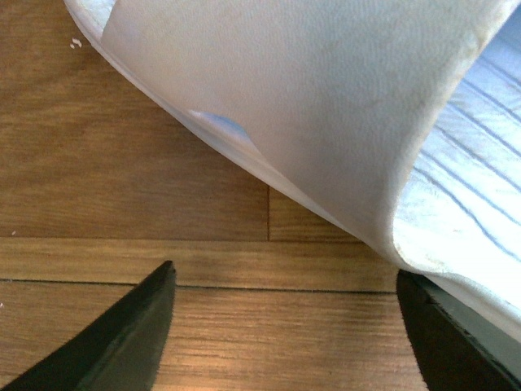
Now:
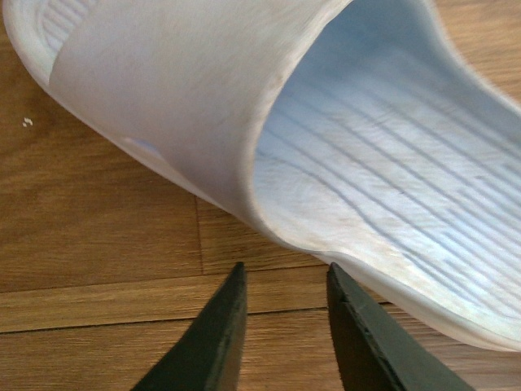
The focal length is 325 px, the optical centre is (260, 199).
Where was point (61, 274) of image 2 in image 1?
[106, 223]
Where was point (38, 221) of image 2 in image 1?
[83, 161]
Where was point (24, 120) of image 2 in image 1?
[72, 41]
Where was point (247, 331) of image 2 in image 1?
[315, 309]
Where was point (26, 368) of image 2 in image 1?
[65, 321]
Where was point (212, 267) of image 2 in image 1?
[280, 233]
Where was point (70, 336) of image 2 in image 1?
[113, 293]
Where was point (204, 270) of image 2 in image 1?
[271, 236]
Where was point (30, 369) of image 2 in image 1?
[69, 323]
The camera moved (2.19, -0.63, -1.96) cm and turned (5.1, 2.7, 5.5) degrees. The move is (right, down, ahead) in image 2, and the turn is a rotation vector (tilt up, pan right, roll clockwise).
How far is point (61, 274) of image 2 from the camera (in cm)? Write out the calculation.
Match in image 1: (106, 223)
Lens distortion: small
Without the rotation = (106, 223) rotated by (-5.1, -2.7, -5.5) degrees = (89, 269)
Shift in x = 89 - 61 = 28 px
Pixels from centre = 89 - 260 = -171 px
Depth = (focal length × move right - pixels from centre × move ahead) / shift = (325 × 2.19 - (-171) × (-1.96)) / 28 = (711.75 - 335.16) / 28 = 376.59 / 28 = 13.4 cm
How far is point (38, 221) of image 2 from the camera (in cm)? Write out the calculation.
Match in image 1: (83, 161)
Lens distortion: small
Without the rotation = (83, 161) rotated by (-5.1, -2.7, -5.5) degrees = (62, 208)
Shift in x = 62 - 38 = 24 px
Pixels from centre = 62 - 260 = -198 px
Depth = (focal length × move right - pixels from centre × move ahead) / shift = (325 × 2.19 - (-198) × (-1.96)) / 24 = (711.75 - 388.08) / 24 = 323.67 / 24 = 13.5 cm
